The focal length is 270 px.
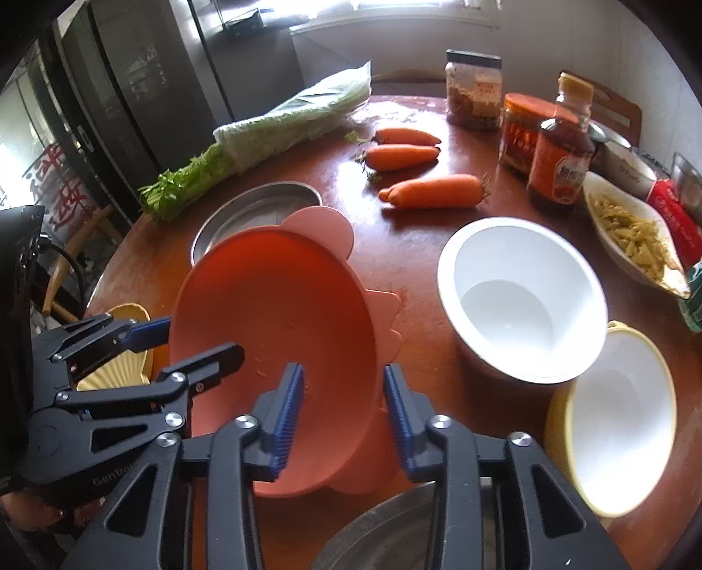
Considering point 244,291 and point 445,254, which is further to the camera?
point 244,291

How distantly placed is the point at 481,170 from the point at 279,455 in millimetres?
346

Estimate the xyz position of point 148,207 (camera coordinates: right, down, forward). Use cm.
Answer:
(-30.2, -14.2, 31.5)

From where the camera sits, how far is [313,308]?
0.511ft

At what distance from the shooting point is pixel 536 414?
130 millimetres

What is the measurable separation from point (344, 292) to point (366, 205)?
149mm

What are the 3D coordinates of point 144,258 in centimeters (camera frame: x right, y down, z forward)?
(-27.4, -5.6, 29.1)

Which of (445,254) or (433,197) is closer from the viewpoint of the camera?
(445,254)

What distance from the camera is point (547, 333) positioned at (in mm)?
150

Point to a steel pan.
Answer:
[386, 535]

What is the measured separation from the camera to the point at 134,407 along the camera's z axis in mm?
82

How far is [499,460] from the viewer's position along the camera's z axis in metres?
0.062

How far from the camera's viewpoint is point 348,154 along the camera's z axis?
331 millimetres

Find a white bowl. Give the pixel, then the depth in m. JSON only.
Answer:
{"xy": [518, 299], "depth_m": 0.170}

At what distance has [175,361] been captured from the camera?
0.141m

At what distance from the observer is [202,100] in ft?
1.924

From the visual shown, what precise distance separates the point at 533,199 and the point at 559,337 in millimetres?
168

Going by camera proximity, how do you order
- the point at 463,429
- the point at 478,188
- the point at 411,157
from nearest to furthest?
the point at 463,429 → the point at 478,188 → the point at 411,157

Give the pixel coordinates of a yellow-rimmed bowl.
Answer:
(615,439)

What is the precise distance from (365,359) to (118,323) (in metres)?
0.157
